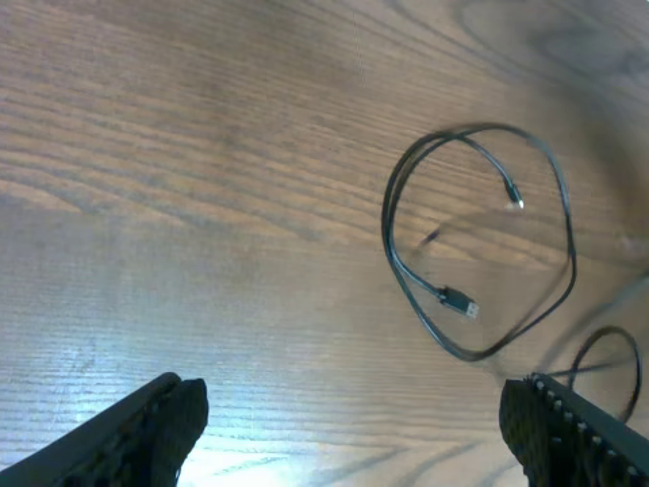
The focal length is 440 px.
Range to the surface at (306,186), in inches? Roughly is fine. 15 in from the camera.
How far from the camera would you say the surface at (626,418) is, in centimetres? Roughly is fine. Somewhere near 49 cm.
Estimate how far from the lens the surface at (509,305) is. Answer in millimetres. The surface at (509,305) sits about 441 mm away.
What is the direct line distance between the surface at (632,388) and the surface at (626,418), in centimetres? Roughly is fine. 4 cm
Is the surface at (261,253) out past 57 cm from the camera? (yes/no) no
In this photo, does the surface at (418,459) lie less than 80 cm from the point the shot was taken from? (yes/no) yes
